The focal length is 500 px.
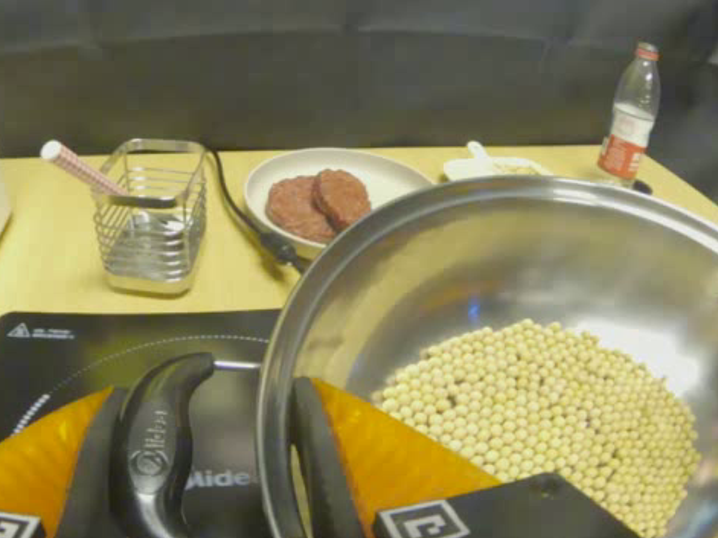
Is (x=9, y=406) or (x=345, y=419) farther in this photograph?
(x=9, y=406)

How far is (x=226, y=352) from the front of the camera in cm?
28.2

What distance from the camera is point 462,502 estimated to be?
0.279ft

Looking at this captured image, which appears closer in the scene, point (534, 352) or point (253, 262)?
point (534, 352)

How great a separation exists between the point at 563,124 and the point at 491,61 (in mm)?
212

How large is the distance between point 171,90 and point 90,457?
0.564 m

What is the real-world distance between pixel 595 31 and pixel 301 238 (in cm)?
64.9

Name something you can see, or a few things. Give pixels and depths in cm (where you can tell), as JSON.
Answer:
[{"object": "wire basket", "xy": [151, 232]}, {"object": "black induction cooktop", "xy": [78, 352], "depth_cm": 25.7}, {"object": "steel pot", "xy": [519, 262], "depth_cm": 26.7}]

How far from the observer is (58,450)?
9.6 cm

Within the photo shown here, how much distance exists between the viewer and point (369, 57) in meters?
0.592

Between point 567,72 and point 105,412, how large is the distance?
2.697ft

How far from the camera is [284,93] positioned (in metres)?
0.592

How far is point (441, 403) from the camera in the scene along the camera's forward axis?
0.222 metres

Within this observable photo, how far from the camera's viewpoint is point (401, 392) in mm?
225

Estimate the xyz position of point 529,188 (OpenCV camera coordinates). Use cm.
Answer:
(9.8, -4.5, 25.8)

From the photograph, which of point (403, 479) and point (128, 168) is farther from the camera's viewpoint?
point (128, 168)

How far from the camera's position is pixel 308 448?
0.113 metres

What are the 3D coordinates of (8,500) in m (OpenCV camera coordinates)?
(-0.062, 0.059, 0.070)
